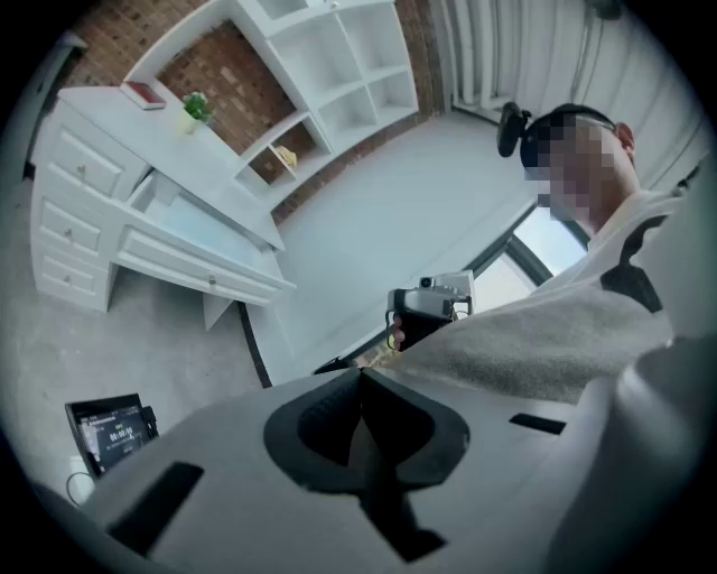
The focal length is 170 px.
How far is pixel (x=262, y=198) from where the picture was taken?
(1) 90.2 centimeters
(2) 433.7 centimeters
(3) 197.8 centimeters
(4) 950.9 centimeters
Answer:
1
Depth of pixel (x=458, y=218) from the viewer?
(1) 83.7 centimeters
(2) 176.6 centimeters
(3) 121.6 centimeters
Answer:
1
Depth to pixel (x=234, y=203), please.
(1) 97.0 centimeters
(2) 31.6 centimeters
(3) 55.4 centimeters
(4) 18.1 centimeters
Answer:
3
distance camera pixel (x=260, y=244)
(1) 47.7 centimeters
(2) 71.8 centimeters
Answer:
2
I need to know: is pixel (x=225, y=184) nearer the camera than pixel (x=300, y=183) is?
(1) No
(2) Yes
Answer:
2
